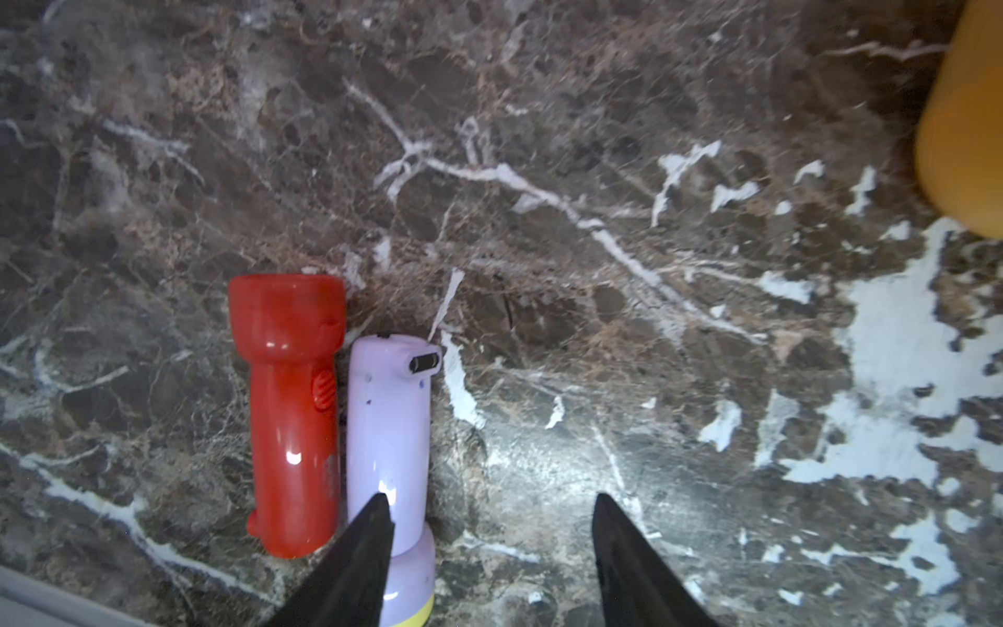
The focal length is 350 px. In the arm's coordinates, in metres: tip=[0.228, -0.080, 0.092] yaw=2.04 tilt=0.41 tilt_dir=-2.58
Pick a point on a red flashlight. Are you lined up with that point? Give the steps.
Red flashlight: at (287, 310)
Going straight down, the gripper lands at: (499, 406)
Error right in the picture ≈ -0.084 m
Error up in the picture ≈ 0.048 m
Picture right, in the arm's axes = (cos(yaw), sin(yaw)) = (cos(2.04), sin(2.04)) = (-0.452, 0.892)
Picture up, in the arm's axes = (-sin(yaw), cos(yaw)) = (-0.892, -0.452)
Move = error right * picture right + error up * picture up = -0.084 * (-0.452, 0.892) + 0.048 * (-0.892, -0.452) = (-0.005, -0.097) m
New position = tip + move = (0.228, -0.080) + (-0.005, -0.097) = (0.223, -0.177) m
Distance to move = sqrt((-0.005)^2 + (-0.097)^2) = 0.097 m
Lined up (within 0.02 m)? 0.097 >= 0.02, so no
